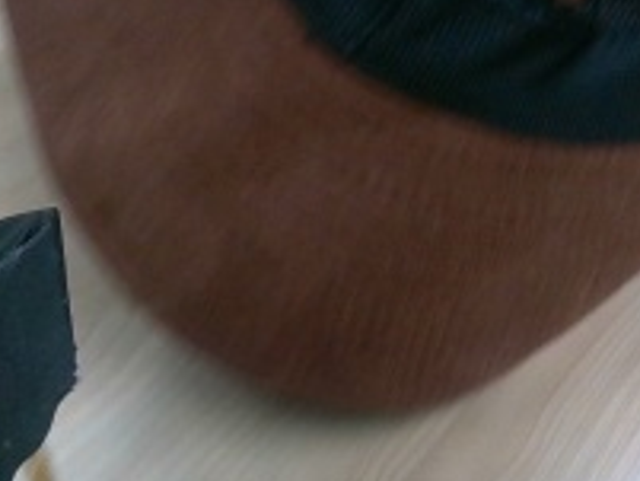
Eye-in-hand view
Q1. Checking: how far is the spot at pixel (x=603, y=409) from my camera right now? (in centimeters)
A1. The spot at pixel (x=603, y=409) has a depth from the camera of 23.9 centimeters.

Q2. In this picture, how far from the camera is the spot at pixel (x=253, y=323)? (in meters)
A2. The range from the camera to the spot at pixel (x=253, y=323) is 0.198 meters.

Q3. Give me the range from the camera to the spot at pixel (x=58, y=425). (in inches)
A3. The spot at pixel (x=58, y=425) sits 9.3 inches from the camera.

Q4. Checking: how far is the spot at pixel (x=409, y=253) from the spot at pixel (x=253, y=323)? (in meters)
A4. The Euclidean distance from the spot at pixel (x=409, y=253) to the spot at pixel (x=253, y=323) measures 0.051 meters.

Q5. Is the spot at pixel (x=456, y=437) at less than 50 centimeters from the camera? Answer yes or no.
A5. Yes

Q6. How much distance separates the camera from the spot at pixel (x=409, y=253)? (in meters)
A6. From the lens, the spot at pixel (x=409, y=253) is about 0.176 meters away.

